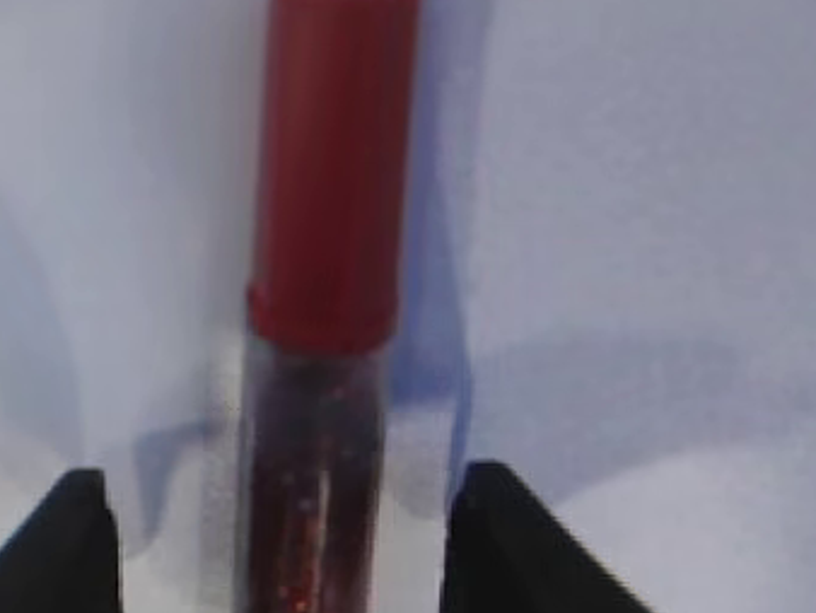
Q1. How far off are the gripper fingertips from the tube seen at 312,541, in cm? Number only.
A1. 0.7

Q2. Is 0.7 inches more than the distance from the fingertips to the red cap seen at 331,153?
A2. no

